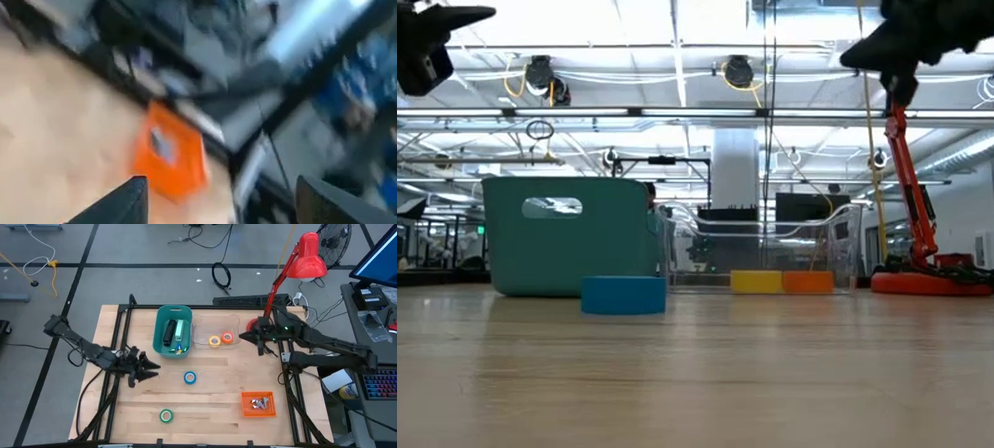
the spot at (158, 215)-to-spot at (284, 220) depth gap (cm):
32.5
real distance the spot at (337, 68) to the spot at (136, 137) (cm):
38.7
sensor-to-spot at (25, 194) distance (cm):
37.9
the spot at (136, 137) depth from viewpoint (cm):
62.9
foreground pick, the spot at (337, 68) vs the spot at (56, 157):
spot at (56, 157)
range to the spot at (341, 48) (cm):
68.1
